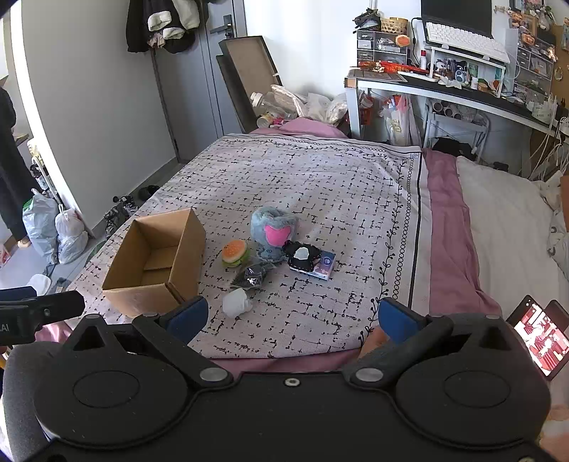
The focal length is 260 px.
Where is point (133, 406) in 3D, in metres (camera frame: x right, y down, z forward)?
(-0.033, 0.036, 0.039)

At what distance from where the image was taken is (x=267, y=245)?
18.95 inches

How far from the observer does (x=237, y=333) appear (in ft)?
1.261

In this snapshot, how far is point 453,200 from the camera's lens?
0.547m

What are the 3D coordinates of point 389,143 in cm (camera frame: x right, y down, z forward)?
(44.9, -41.7, 111.6)

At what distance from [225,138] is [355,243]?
2.312 ft

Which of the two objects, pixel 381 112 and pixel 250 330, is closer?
pixel 250 330

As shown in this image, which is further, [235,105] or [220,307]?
[235,105]

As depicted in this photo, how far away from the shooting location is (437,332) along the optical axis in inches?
2.84

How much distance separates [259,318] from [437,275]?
1.040ft

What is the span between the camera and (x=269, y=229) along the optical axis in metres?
0.464

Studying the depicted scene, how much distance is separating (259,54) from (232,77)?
30.3 centimetres

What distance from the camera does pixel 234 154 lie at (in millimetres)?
850

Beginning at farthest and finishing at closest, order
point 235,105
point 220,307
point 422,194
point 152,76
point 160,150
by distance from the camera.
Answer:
1. point 160,150
2. point 152,76
3. point 235,105
4. point 422,194
5. point 220,307

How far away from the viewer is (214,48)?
3.970ft

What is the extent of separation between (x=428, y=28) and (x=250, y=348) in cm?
116.4

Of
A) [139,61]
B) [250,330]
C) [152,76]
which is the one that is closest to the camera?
[250,330]

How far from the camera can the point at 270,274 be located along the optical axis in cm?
46.3

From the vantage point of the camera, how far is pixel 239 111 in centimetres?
104.4

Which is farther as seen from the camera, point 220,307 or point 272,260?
point 272,260

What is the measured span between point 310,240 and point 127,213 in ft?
4.392

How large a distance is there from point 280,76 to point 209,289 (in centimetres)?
122.2

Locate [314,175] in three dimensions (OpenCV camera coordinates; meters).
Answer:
(0.060, -0.157, 0.697)
